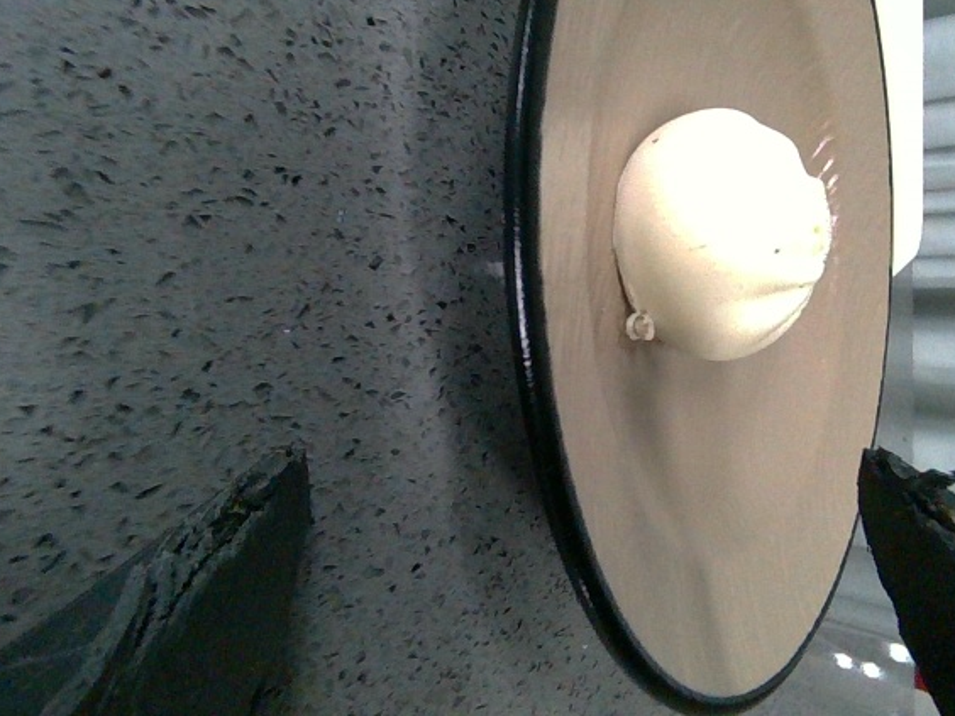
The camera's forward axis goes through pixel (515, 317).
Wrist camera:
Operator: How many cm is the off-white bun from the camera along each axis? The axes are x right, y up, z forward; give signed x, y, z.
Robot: [4.2, 2.0, 13.7]
